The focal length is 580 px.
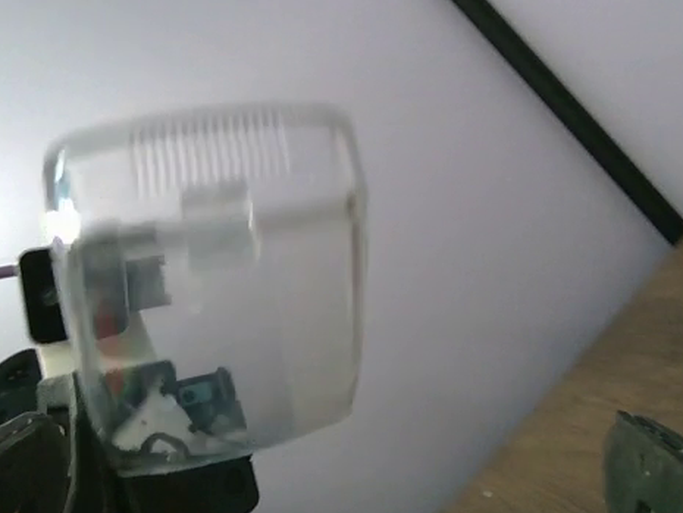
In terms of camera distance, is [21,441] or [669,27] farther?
[669,27]

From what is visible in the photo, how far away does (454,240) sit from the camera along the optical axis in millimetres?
819

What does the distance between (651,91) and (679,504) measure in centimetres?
79.1

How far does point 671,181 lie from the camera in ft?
2.700

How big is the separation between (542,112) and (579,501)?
55.5 centimetres

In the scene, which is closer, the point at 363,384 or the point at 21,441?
the point at 21,441

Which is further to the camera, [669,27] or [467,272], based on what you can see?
[467,272]

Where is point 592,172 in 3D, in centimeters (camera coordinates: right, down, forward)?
(37.9, -12.7, 86.9)

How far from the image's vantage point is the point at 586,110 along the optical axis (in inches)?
33.38

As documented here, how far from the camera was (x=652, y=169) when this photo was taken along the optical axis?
83.3cm

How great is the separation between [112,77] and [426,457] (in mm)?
661

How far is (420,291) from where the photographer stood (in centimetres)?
80.2

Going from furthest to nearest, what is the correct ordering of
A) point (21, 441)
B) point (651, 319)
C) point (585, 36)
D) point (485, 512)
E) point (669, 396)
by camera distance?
1. point (585, 36)
2. point (651, 319)
3. point (485, 512)
4. point (669, 396)
5. point (21, 441)

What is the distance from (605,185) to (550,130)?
0.395ft

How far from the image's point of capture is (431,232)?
2.670 feet

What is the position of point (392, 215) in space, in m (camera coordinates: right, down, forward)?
(0.072, -0.058, 0.806)

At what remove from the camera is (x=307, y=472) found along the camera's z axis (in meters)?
0.749

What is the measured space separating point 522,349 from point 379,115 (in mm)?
389

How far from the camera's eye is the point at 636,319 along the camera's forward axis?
731 mm

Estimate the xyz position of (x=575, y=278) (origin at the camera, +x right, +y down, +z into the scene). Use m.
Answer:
(0.342, 0.032, 0.847)

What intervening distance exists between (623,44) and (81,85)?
0.701m

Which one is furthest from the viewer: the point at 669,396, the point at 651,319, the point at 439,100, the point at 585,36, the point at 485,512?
the point at 439,100

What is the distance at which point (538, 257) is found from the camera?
83.9 centimetres
